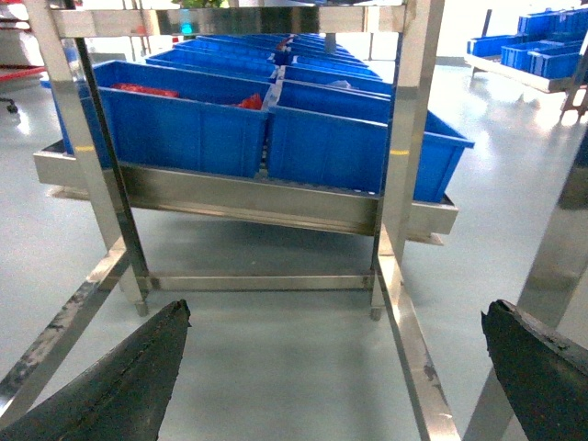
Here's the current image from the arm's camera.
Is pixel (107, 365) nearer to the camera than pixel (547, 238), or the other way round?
pixel (107, 365)
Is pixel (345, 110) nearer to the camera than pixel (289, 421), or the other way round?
pixel (289, 421)
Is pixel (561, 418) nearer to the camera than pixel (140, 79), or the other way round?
pixel (561, 418)
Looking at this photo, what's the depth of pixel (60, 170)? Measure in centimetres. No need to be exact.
82
